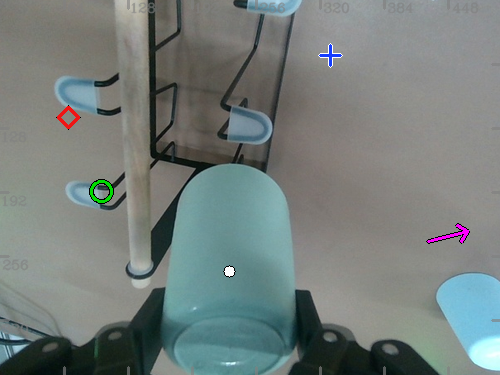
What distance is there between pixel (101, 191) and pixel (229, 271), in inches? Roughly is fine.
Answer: 6in
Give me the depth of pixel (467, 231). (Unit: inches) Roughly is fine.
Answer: 14in
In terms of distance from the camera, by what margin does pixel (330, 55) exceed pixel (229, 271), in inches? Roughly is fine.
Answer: 6in
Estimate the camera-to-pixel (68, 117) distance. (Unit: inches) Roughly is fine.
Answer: 14in
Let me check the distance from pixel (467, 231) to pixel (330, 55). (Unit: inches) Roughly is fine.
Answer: 10in
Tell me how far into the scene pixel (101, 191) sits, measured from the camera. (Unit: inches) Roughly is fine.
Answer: 9in
